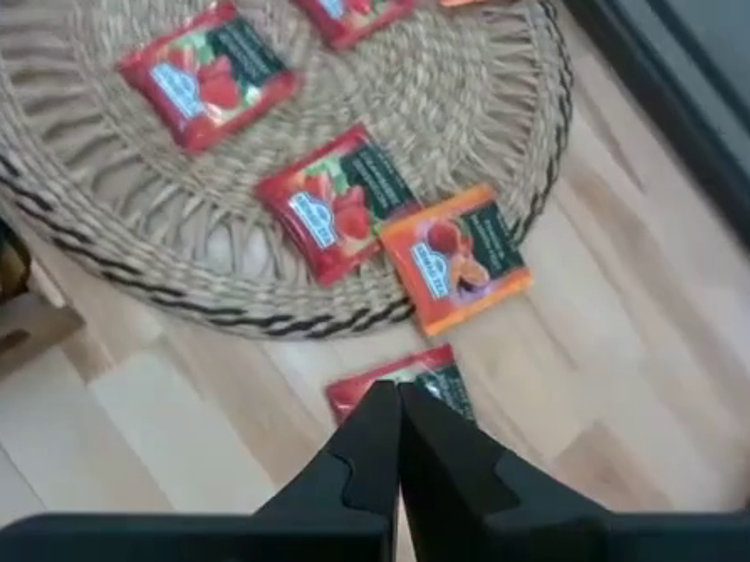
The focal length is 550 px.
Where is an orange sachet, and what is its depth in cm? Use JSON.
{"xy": [452, 252], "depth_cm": 31.4}
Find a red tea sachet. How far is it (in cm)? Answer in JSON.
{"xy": [210, 76], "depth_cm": 29.8}
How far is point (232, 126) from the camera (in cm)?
29.8
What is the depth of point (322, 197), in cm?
30.1
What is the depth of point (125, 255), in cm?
27.6
